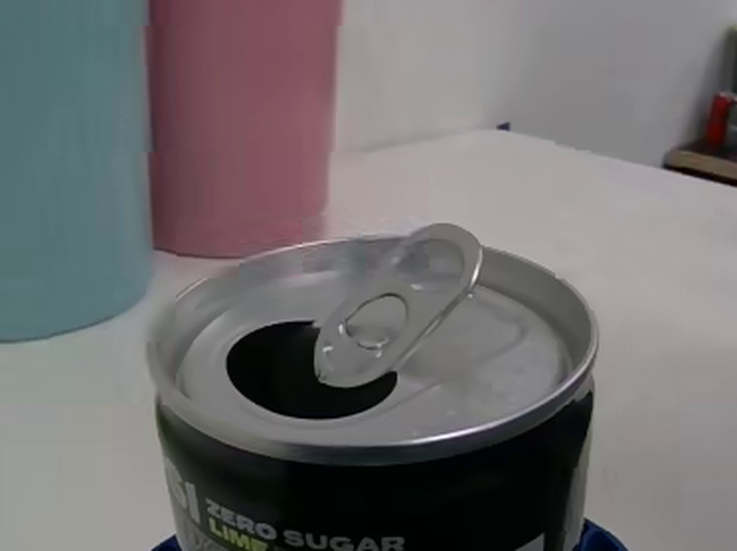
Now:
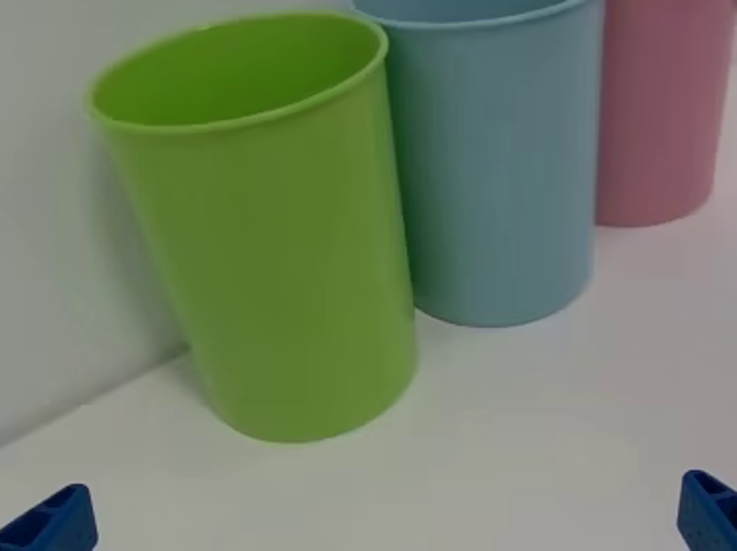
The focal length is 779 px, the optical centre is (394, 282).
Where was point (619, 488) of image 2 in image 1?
[50, 531]
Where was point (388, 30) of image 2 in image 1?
out of view
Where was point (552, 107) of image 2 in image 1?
[47, 21]
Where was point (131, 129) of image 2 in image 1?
out of view
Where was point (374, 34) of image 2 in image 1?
out of view
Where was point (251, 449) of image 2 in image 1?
out of view
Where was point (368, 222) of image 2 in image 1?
out of view
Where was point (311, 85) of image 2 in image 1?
out of view
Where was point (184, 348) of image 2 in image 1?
out of view
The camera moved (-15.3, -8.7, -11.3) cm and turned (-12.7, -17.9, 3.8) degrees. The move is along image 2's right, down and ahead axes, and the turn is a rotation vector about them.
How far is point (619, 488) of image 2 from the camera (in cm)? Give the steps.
Same point in image 1: (50, 531)
Lens distortion: small
Corrected for the turn = (50, 531) rotated by (12.7, 17.9, -3.8) degrees = (332, 350)
Disparity in x = 332 − 619 = -287 px
Pixels from centre = 332 − 394 = -62 px
Depth = (focal length × move right − pixels from centre × move ahead) ÷ disparity = (779 × (-15.3) − (-62) × (-11.3)) ÷ (-287) = (-11918.7 − 700.6) ÷ (-287) = -12619.3 ÷ (-287) = 44.0 cm
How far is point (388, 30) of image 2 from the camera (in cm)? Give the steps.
Same point in image 1: out of view, so can't triangulate
Depth by eye ≈ 45.2 cm
